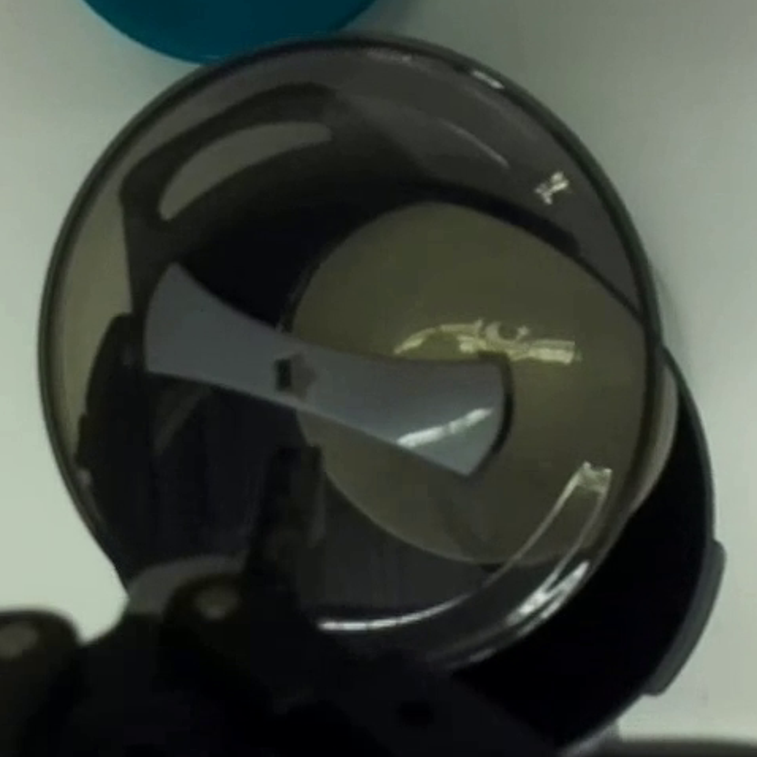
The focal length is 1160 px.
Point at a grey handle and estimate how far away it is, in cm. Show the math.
Pixel: (322, 376)
Endpoints: (145, 317), (502, 428)
Apparent size = √((502 − 145)² + (428 − 317)²) = 374 px
Real size ≈ 6.4 cm
Distance from the camera = focal length × real size ÷ apparent size = 1160 × 6.4 ÷ 374 = 19.9 cm
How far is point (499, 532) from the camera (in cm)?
19.1
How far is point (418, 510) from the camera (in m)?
0.193
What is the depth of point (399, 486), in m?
0.194
